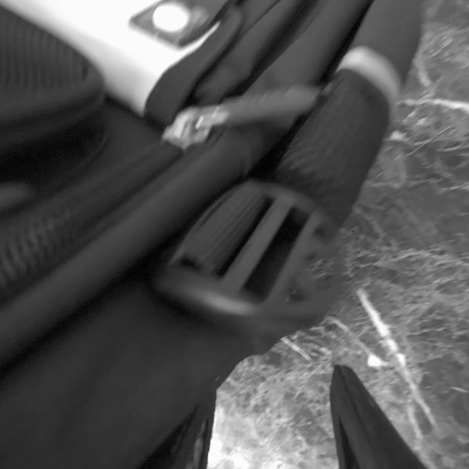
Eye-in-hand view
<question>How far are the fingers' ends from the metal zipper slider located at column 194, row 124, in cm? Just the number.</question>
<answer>8.5</answer>
